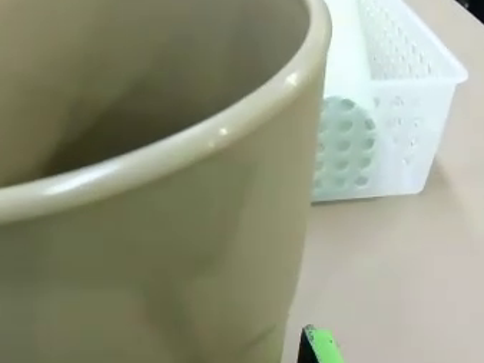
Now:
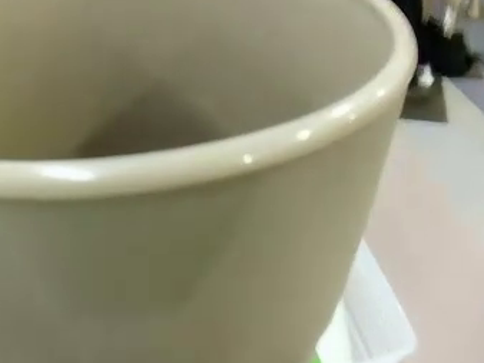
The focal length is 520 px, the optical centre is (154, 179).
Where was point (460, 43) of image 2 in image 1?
out of view
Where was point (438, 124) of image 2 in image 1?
out of view
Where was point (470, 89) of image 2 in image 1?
out of view
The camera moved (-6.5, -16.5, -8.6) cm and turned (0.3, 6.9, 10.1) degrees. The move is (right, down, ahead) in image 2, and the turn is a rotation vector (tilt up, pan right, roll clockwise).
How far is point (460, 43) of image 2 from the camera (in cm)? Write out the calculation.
Match in image 1: out of view, so can't triangulate
Depth by eye ≈ 194.3 cm
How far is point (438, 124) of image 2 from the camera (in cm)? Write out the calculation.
Match in image 1: out of view, so can't triangulate
Depth by eye ≈ 176.5 cm
